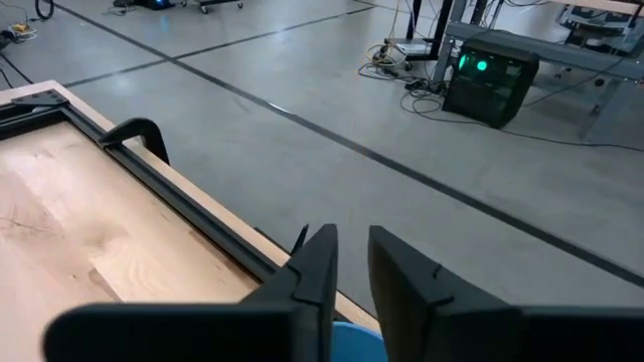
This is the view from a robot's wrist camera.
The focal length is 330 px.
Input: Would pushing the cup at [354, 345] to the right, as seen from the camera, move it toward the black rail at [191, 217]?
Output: No.
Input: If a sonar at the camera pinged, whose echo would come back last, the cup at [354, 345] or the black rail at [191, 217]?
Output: The black rail.
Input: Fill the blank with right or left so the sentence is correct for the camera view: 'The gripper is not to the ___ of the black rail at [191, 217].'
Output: Left.
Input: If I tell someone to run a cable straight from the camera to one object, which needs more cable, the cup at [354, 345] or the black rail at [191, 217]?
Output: The black rail.
